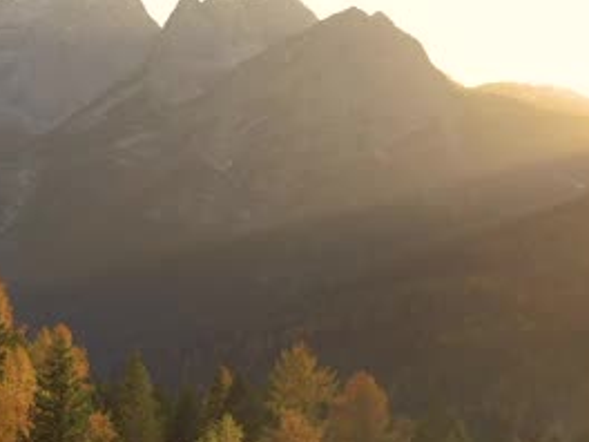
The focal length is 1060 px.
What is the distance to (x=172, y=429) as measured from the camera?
63586 millimetres

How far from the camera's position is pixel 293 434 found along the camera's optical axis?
6013cm

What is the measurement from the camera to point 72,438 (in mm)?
27303

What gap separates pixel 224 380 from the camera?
67907mm

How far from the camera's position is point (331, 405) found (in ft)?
245

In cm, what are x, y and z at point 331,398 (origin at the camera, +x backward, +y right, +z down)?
(-7248, 251, 1220)

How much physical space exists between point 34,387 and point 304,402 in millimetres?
33353

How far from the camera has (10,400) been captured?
38560 mm

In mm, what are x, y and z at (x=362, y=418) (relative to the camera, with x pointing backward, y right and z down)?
(-71557, 4585, 13391)

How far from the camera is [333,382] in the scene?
73.9 metres

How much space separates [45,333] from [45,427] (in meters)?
38.6

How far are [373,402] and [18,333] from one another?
964 inches

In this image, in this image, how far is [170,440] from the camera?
63.1m

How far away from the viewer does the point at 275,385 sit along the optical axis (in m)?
72.1

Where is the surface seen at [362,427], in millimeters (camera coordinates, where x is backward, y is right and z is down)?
(-71458, 4582, 13982)
